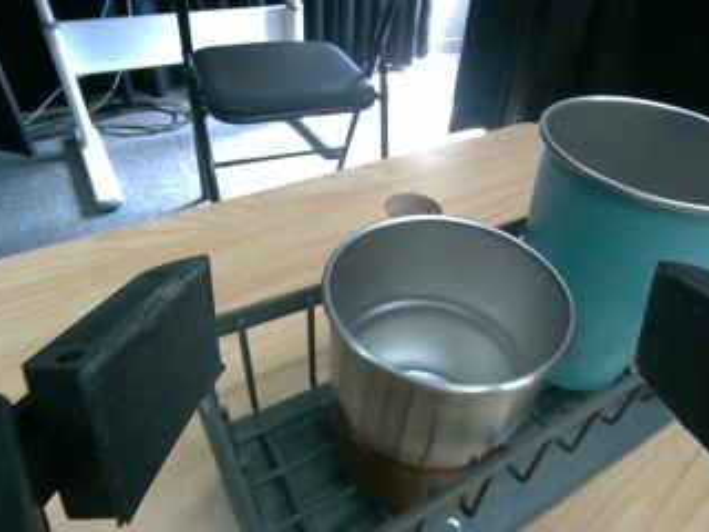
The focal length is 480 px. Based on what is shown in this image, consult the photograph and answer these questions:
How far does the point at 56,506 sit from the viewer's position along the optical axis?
8.75 inches

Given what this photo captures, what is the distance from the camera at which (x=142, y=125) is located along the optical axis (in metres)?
1.812

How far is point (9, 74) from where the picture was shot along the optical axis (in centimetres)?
163.9

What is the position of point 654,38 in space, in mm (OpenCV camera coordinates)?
(800, -606, 1226)

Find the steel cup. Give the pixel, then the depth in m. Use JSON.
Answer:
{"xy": [446, 342], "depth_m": 0.189}

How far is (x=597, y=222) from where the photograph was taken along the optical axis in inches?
6.39

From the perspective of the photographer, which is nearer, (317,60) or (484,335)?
(484,335)

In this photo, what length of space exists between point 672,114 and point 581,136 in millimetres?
37

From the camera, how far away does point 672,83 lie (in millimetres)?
1216

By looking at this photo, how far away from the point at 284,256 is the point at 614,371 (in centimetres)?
23.1

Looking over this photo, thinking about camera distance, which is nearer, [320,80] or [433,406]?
[433,406]

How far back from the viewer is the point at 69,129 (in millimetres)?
1717

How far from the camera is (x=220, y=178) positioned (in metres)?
1.580

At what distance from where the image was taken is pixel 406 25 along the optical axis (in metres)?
2.362

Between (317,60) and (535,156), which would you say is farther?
(317,60)

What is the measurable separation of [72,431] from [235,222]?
33.2cm

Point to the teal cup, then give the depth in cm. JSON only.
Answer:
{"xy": [632, 222], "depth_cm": 15.4}

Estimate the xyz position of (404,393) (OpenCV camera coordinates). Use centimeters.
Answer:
(1.3, 3.4, 12.7)

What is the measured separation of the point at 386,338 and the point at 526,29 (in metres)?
1.407
